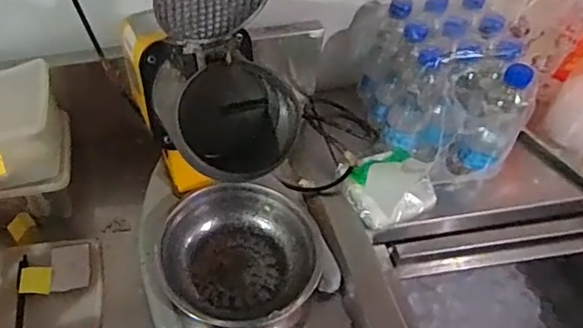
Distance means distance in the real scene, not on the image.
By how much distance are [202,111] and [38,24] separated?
0.316 meters

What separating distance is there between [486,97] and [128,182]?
1.855 feet

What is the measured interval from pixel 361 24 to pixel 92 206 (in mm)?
528

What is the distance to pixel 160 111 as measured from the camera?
568 millimetres

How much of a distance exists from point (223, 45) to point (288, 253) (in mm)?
324

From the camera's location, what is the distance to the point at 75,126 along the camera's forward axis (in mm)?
832

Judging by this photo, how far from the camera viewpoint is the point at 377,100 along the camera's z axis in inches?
33.83

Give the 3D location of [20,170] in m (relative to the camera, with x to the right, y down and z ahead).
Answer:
(-0.343, 0.008, 0.641)

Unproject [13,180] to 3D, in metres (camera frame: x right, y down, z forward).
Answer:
(-0.353, 0.021, 0.640)

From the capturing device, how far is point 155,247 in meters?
0.662

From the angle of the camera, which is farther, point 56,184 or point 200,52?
point 56,184

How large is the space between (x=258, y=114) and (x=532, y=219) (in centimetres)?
48.4

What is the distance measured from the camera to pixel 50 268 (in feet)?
2.195

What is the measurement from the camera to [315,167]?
86.0 centimetres

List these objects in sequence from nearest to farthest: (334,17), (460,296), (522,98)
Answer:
1. (522,98)
2. (334,17)
3. (460,296)

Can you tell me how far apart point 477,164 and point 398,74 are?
170 mm

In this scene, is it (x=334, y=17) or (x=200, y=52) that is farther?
(x=334, y=17)

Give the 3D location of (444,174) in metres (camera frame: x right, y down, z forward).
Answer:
(0.214, 0.016, 0.839)

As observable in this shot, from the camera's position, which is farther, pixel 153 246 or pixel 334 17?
pixel 334 17

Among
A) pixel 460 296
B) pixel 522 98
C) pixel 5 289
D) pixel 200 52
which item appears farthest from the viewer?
pixel 460 296

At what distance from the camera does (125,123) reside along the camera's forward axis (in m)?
0.883

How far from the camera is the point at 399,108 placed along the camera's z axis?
31.64 inches

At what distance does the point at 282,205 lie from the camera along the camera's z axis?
0.720m
